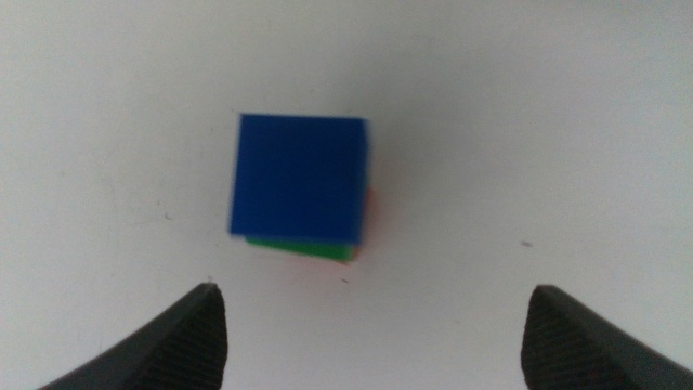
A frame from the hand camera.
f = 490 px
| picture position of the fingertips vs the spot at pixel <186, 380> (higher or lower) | higher |
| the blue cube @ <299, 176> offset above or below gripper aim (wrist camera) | 12 millimetres up |
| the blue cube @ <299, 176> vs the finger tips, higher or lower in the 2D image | higher |
